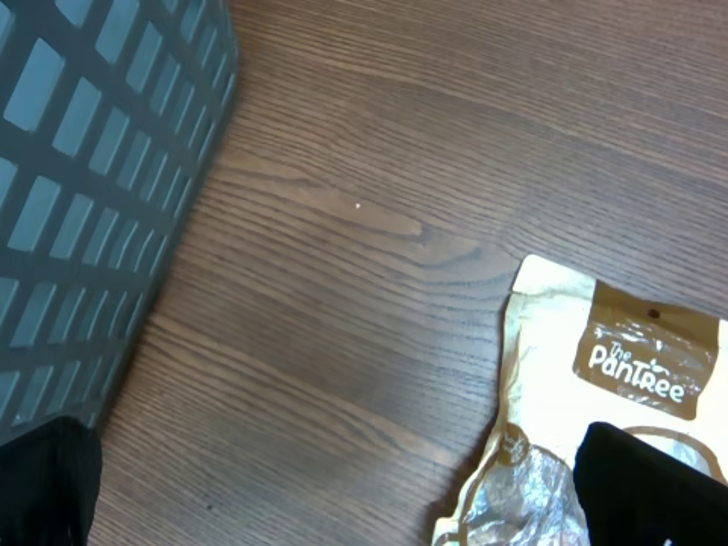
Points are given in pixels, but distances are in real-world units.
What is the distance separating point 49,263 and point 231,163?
0.173m

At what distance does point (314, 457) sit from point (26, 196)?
0.729 ft

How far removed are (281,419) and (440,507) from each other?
4.33 inches

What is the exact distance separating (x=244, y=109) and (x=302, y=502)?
0.857ft

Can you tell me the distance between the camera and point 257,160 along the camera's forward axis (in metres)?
0.330

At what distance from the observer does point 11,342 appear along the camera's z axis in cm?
17.0

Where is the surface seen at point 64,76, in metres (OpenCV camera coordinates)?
(-0.096, -0.063, 0.150)

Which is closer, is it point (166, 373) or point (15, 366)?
point (15, 366)

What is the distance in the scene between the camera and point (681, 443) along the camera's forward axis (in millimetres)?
277

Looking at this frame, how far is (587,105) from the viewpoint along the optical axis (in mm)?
327

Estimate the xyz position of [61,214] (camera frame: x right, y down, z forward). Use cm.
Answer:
(-11.1, -2.2, 17.3)

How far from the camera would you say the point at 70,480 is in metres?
0.085

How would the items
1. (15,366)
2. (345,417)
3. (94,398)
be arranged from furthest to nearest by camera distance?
(345,417)
(94,398)
(15,366)

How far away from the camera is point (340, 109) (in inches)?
13.09

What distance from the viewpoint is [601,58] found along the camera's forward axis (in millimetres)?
330

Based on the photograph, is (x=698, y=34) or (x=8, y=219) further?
(x=698, y=34)

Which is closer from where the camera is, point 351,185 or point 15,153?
point 15,153

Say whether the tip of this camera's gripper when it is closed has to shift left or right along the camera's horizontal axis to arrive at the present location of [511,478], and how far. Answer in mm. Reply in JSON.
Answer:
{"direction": "right", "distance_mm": 89}

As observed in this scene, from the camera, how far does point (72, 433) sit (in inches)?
3.42

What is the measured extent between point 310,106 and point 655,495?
307 mm

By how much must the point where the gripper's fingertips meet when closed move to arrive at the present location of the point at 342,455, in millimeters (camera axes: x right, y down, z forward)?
(-6, 79, 210)

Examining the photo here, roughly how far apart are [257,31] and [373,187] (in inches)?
5.58

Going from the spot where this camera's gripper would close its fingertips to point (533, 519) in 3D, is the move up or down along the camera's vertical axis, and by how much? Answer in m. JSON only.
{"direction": "down", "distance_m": 0.098}

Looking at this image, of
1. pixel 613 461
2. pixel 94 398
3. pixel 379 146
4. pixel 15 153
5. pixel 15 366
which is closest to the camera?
pixel 613 461

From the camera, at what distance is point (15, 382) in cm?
18.1

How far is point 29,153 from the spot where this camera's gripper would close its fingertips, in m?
0.132

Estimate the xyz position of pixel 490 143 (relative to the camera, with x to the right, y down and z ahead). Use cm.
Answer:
(8.1, -8.4, 32.6)
